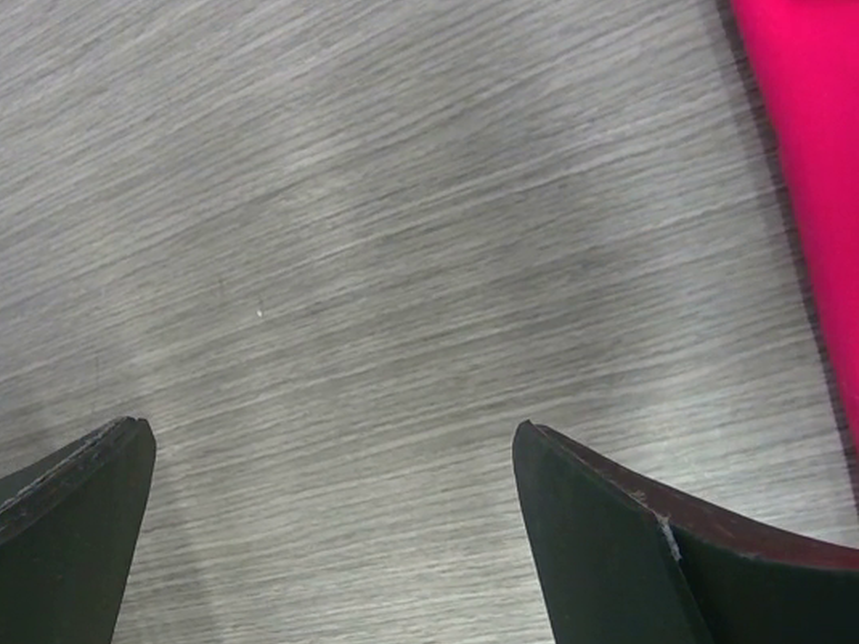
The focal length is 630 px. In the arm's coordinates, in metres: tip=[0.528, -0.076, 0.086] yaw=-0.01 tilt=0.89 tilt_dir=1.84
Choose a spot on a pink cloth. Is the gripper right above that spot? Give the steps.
Pink cloth: at (797, 15)
Going straight down, the gripper lands at: (398, 407)
Error right in the image ≈ 0.107 m
Error up in the image ≈ 0.106 m
Image right, in the arm's axes = (cos(yaw), sin(yaw)) = (cos(-0.01), sin(-0.01)) = (1.000, -0.010)
Image up, in the arm's axes = (-sin(yaw), cos(yaw)) = (0.010, 1.000)
Move = error right × image right + error up × image up = 0.107 × (1.000, -0.010) + 0.106 × (0.010, 1.000) = (0.108, 0.105) m
Goal = tip + move = (0.528, -0.076) + (0.108, 0.105) = (0.636, 0.029) m
Length of the move = √(0.108² + 0.105²) = 0.151 m
Lined up (within 0.02 m)? 0.151 ≥ 0.02, so no
